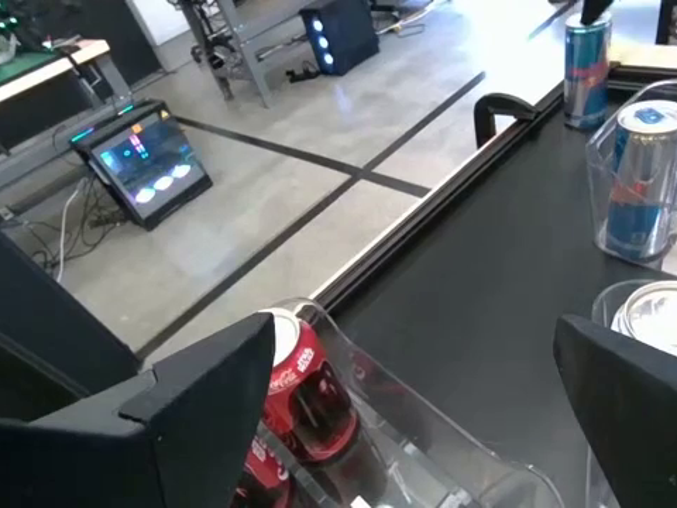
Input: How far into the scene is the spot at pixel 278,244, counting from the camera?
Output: about 2111 millimeters
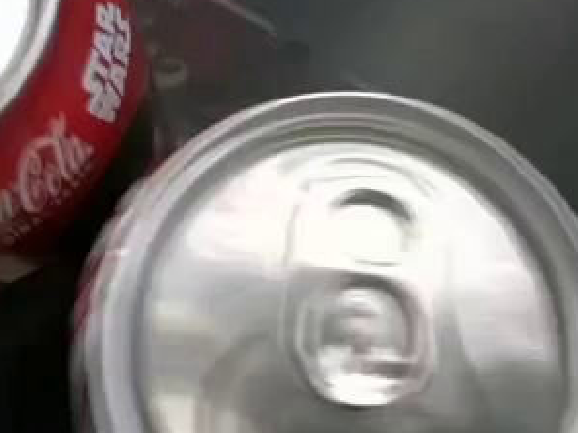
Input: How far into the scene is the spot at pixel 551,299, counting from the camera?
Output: about 72 millimeters
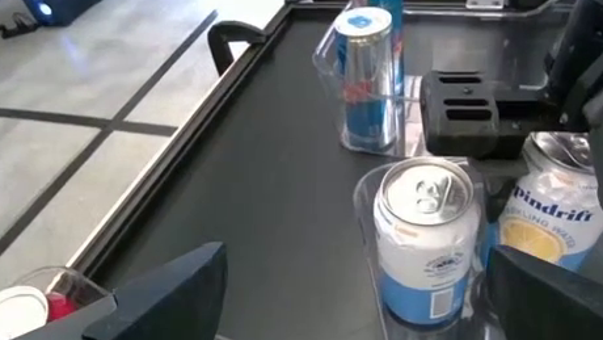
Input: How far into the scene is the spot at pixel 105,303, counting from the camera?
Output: about 71 millimeters
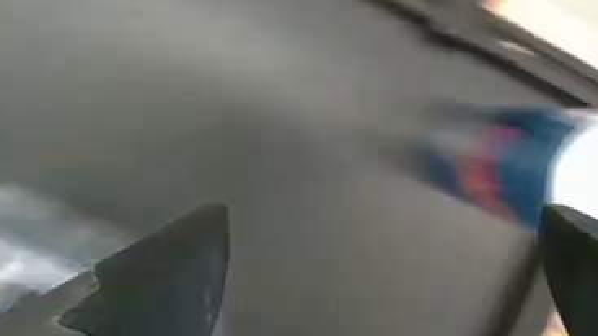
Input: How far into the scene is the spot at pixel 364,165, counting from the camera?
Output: about 289 millimeters
